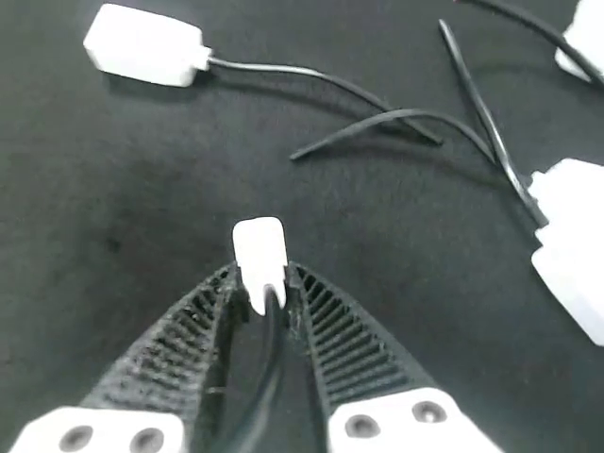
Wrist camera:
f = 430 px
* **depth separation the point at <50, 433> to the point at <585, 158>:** 14.2 centimetres
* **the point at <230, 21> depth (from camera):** 24.6 centimetres
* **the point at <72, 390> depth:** 18.3 centimetres
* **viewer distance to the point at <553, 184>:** 19.9 centimetres
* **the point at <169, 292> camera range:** 19.6 centimetres
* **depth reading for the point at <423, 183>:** 21.1 centimetres
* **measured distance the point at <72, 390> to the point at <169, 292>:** 5.6 centimetres
